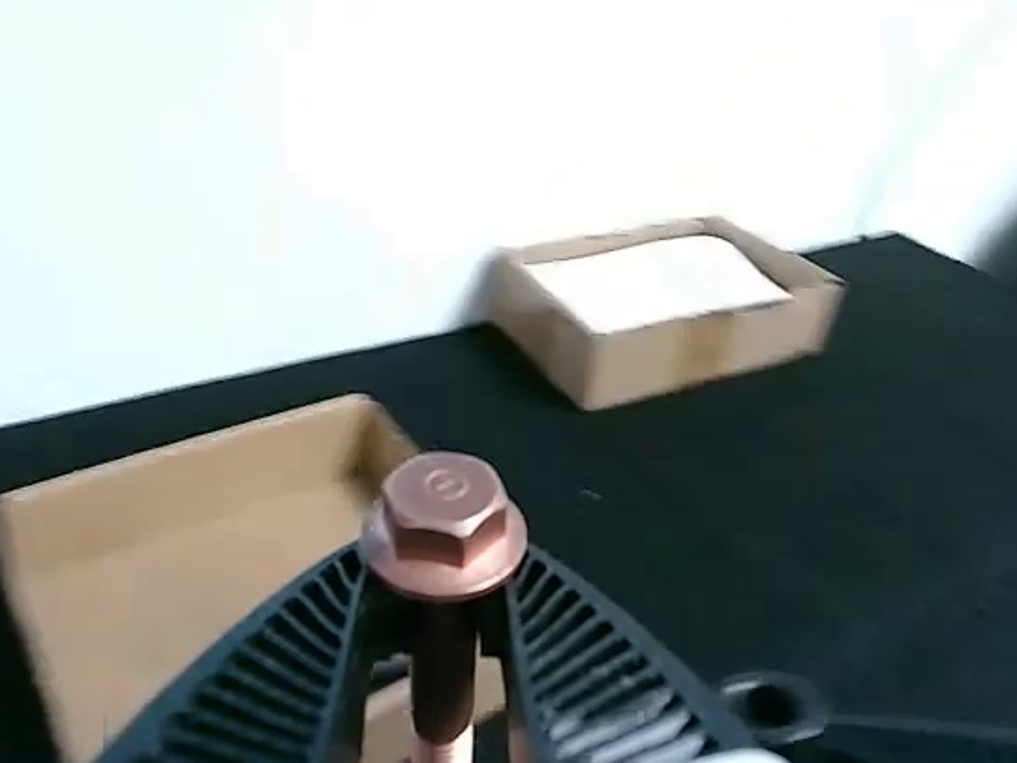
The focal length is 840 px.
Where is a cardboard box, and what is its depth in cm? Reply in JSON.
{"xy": [601, 368], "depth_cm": 45.0}
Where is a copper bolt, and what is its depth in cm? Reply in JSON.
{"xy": [441, 533], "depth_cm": 10.4}
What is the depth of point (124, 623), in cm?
33.3
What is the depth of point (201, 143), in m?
0.389
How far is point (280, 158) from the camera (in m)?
0.411
